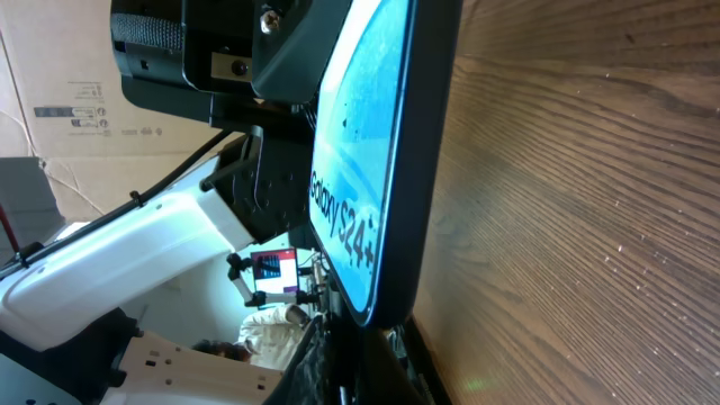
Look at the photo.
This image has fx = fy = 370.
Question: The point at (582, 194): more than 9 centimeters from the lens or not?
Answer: Yep.

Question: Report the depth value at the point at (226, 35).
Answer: ~13.7 centimeters.

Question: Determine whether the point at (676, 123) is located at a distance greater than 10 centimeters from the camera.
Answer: Yep.

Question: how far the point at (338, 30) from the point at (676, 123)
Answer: ~15.3 centimeters.

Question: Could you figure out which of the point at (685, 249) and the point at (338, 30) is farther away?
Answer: The point at (685, 249).

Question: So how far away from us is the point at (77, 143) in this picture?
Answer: ~77.2 centimeters.

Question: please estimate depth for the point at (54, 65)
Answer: ~71.9 centimeters.

